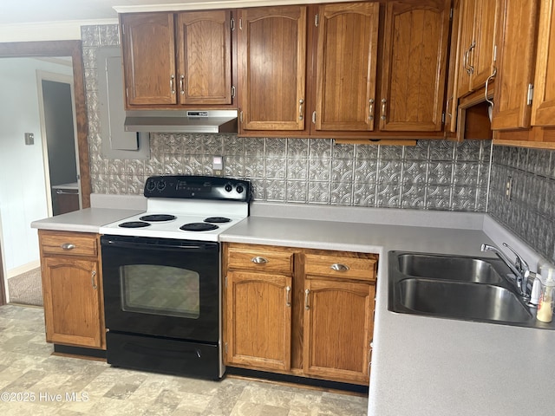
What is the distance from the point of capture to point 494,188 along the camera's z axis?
2.50m

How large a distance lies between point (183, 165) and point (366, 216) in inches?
51.8

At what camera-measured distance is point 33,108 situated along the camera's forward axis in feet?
14.1

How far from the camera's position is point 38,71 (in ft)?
14.1

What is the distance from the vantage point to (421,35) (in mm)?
2291

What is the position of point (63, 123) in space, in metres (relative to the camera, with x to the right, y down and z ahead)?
(-2.62, -1.04, 5.30)

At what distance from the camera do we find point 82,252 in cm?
262

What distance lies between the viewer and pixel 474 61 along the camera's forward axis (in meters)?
1.62

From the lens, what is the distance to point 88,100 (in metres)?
3.11

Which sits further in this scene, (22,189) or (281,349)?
(22,189)

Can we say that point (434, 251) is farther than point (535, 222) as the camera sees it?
Yes

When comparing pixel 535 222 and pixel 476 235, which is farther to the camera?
pixel 476 235

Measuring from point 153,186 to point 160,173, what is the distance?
0.13m

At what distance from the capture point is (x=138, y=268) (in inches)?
100

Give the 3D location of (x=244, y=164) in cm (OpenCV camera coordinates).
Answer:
(-22, -30, 295)

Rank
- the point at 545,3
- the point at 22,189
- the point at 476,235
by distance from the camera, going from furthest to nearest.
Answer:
1. the point at 22,189
2. the point at 476,235
3. the point at 545,3

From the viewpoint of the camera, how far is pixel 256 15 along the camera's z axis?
247 cm

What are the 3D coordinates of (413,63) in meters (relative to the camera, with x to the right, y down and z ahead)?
(0.73, -0.77, 2.32)

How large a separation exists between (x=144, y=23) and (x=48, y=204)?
106 inches

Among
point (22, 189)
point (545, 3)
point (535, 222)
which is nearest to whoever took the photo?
point (545, 3)

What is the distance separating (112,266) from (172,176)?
768mm

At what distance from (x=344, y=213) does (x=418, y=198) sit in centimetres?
47

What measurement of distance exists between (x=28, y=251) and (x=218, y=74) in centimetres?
302
